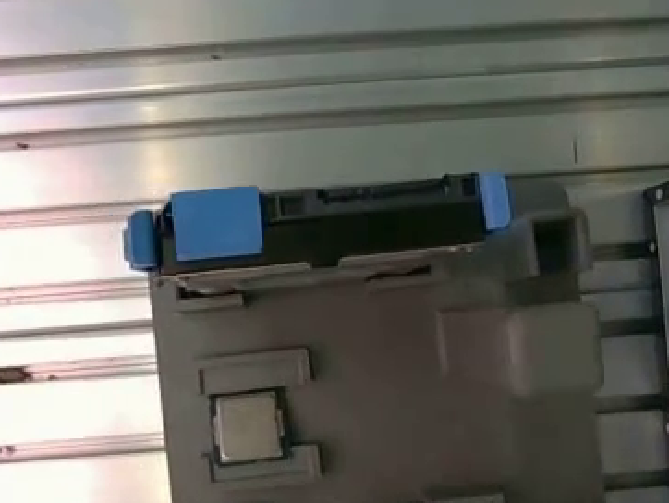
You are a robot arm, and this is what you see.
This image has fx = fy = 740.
The estimated width of the small silver chip is 32 mm.
